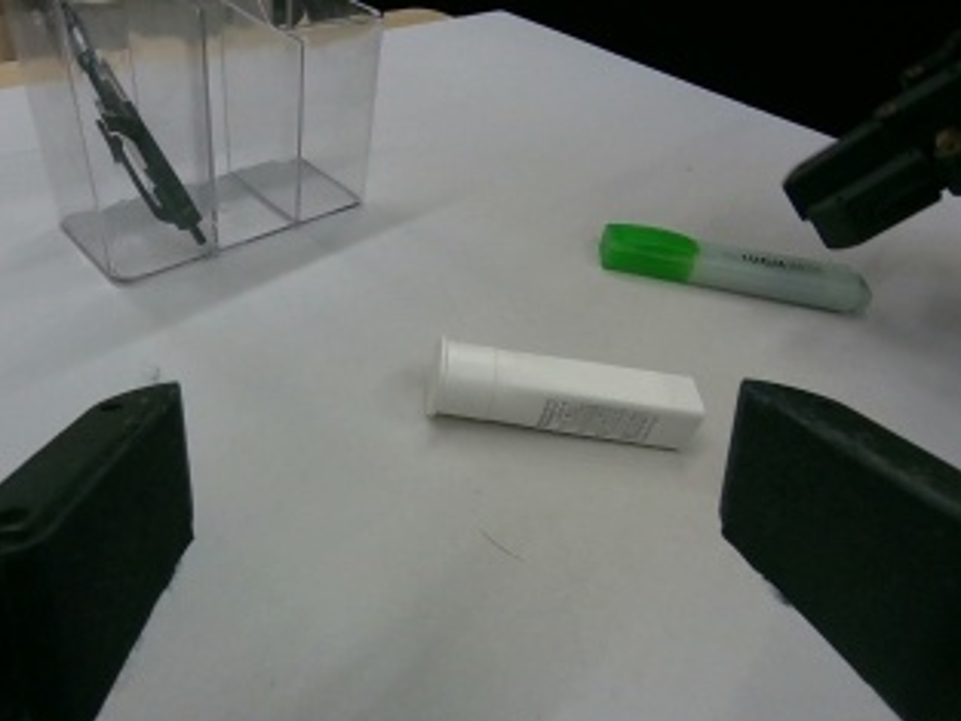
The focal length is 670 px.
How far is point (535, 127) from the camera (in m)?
0.433
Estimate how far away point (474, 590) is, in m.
0.181
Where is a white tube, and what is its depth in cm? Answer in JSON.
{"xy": [560, 397], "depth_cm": 21.3}
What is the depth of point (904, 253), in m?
0.369
